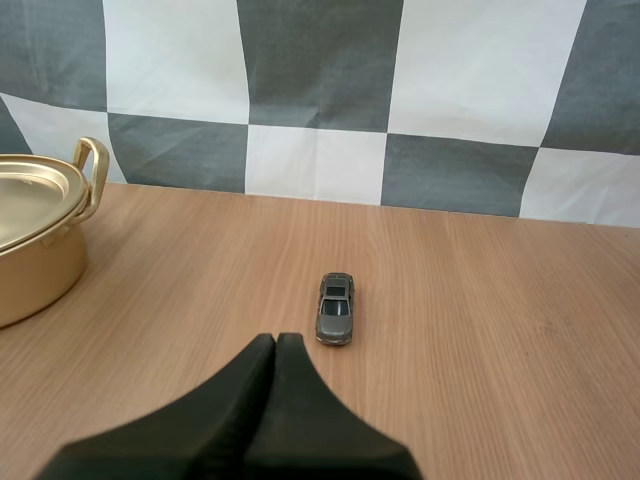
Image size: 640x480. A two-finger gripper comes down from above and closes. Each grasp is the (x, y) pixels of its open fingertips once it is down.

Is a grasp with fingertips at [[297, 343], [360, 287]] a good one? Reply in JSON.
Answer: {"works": false, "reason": "slips"}

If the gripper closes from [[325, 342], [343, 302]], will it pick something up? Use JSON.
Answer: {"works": false, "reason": "too_narrow"}

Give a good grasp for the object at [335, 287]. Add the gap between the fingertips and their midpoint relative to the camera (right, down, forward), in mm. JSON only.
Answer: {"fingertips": [[304, 309], [366, 315]], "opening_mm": 47, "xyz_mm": [10, 52, 293]}

